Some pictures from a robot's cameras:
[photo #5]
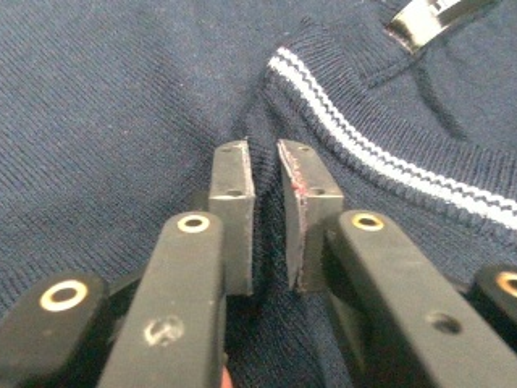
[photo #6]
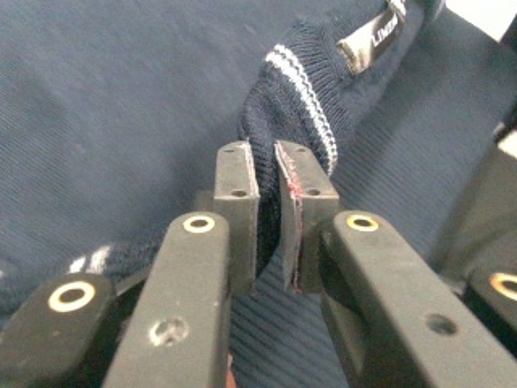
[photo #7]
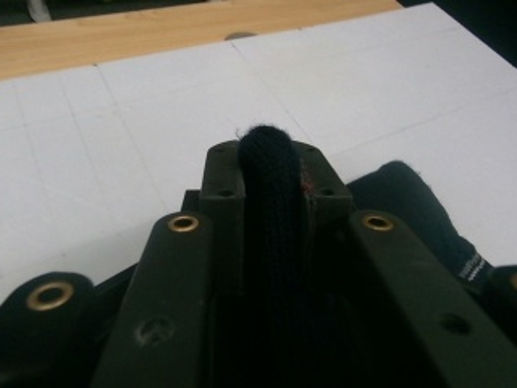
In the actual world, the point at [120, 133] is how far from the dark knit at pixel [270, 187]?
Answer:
The distance from the point at [120, 133] to the dark knit at pixel [270, 187] is 0.183 metres.
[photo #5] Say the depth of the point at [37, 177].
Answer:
The depth of the point at [37, 177] is 0.099 metres.
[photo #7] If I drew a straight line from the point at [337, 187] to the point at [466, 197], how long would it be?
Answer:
The point at [466, 197] lies at a distance from the point at [337, 187] of about 0.225 metres.
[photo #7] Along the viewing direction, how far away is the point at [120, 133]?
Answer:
The range from the camera to the point at [120, 133] is 0.238 metres.
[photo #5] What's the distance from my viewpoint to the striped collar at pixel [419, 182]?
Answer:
The striped collar at pixel [419, 182] is at a depth of 0.119 metres.
